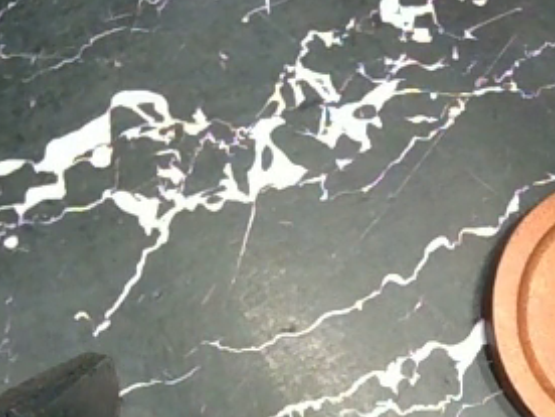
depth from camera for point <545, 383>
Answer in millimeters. 313 mm
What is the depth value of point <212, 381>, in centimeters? 31.2 cm
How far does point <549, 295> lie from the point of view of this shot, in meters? 0.321 m
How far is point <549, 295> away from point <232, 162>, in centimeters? 13.0 cm
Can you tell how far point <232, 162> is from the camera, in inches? 13.1 in
